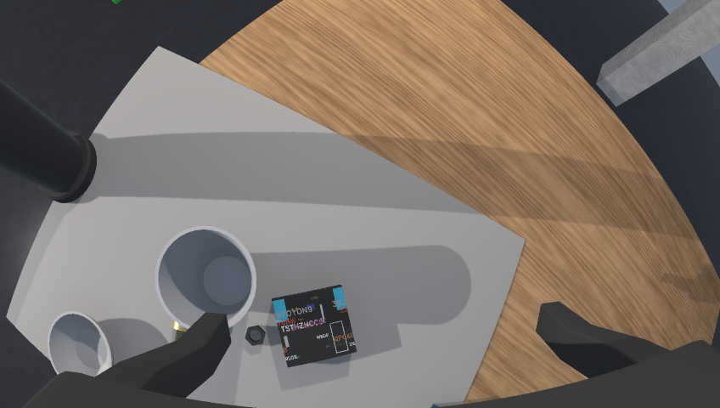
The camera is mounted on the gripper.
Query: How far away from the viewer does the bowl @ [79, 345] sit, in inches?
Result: roughly 11.2 inches
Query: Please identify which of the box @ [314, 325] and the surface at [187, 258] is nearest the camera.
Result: the surface at [187, 258]
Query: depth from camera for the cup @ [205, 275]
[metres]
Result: roughly 0.338 metres
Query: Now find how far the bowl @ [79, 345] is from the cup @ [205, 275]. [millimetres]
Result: roughly 188 millimetres
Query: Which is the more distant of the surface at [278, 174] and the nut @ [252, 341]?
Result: the surface at [278, 174]
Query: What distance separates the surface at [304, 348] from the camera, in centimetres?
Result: roughly 32.2 centimetres
